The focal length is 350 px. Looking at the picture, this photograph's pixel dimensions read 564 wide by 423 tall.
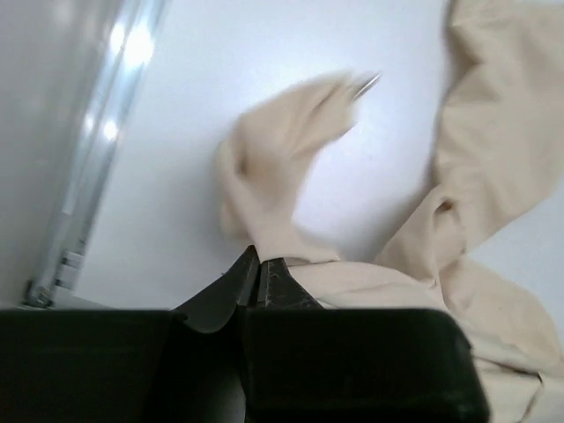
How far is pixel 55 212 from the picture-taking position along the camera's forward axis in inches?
17.45

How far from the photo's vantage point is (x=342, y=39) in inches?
16.88

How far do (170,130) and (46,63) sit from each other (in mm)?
144

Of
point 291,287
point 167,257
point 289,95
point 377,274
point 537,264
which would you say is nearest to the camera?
point 291,287

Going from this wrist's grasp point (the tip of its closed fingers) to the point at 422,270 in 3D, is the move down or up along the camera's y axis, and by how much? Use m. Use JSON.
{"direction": "down", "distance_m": 0.047}

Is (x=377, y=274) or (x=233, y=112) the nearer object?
(x=377, y=274)

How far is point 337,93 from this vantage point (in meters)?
0.424

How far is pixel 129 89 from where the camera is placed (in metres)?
0.412

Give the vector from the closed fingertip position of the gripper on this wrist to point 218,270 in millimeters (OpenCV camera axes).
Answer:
(-68, 54, 296)

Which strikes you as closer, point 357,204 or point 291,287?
point 291,287

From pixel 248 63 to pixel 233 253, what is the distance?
23.6cm

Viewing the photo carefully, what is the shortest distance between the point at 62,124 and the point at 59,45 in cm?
8.5

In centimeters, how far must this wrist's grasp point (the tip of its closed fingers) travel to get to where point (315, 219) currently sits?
30.9

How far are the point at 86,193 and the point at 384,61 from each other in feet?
1.358

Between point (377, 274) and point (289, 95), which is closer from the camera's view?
point (377, 274)

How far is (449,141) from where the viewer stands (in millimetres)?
453

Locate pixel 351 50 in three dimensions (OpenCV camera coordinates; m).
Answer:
(0.095, -0.206, 0.432)

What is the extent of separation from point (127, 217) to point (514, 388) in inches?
21.28

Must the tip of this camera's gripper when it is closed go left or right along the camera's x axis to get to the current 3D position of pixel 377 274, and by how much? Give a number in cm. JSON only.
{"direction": "right", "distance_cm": 11.2}

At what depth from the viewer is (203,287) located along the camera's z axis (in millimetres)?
446

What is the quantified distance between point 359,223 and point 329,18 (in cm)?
26.1

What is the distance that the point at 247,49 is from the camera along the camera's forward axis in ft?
1.371

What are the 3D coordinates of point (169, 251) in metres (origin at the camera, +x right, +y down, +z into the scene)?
(-0.133, 0.046, 0.436)

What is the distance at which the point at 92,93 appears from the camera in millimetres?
412

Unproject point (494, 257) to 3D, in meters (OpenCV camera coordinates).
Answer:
(0.312, 0.061, 0.487)

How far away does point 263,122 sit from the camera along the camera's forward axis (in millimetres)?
377

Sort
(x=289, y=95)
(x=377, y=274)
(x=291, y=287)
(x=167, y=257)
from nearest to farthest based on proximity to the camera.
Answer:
1. (x=291, y=287)
2. (x=377, y=274)
3. (x=289, y=95)
4. (x=167, y=257)
